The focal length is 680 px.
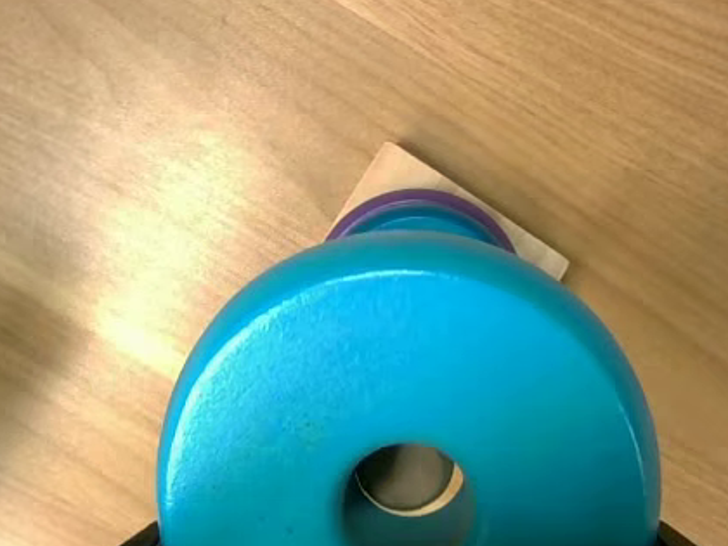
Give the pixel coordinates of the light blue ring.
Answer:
(273, 463)

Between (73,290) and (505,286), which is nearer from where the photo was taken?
(505,286)

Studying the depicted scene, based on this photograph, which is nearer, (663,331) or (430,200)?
(430,200)

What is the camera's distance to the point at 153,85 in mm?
276

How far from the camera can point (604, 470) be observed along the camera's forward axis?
2.84 inches

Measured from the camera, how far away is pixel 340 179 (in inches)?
10.75

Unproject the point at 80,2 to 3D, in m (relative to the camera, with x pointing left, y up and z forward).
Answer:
(0.110, 0.105, 0.275)

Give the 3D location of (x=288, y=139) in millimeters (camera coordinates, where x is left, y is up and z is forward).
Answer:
(29, 53, 273)

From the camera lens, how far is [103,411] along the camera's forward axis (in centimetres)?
29.7

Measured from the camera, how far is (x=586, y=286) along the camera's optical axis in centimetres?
26.8

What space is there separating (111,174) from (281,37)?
0.290ft

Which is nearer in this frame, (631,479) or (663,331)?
(631,479)

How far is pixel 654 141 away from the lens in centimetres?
25.8

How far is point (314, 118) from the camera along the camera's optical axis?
27.1 cm

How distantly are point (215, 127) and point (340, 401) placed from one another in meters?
0.222

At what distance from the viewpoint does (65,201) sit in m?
0.286

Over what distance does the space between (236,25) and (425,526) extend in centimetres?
23.1

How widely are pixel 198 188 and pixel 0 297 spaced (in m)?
0.099
